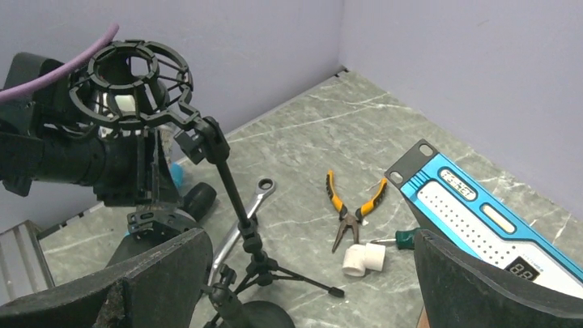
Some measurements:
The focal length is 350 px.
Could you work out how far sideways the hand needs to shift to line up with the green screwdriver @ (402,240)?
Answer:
Probably 12.7 cm right.
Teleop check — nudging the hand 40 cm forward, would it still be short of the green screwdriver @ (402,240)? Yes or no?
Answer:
no
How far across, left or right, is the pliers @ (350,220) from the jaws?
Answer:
Close to 5.0 cm right.
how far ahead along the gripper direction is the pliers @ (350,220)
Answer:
It's 25.0 cm.
